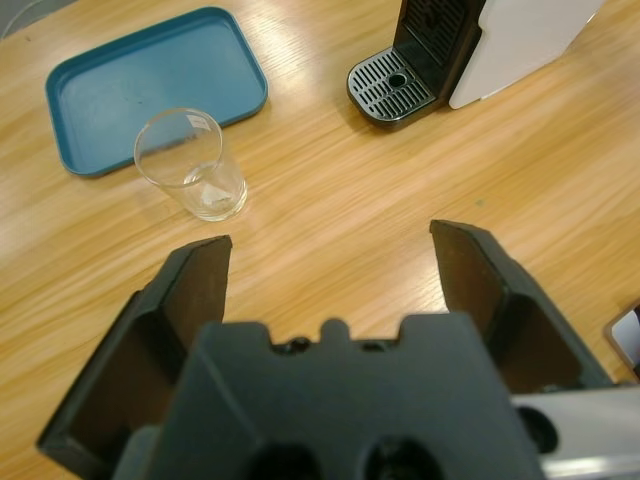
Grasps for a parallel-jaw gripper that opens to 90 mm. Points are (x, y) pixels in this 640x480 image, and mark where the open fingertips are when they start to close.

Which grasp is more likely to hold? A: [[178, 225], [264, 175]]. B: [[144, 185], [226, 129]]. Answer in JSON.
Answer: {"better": "B", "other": "slips"}

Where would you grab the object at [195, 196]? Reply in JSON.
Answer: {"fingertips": [[143, 186], [227, 129]]}

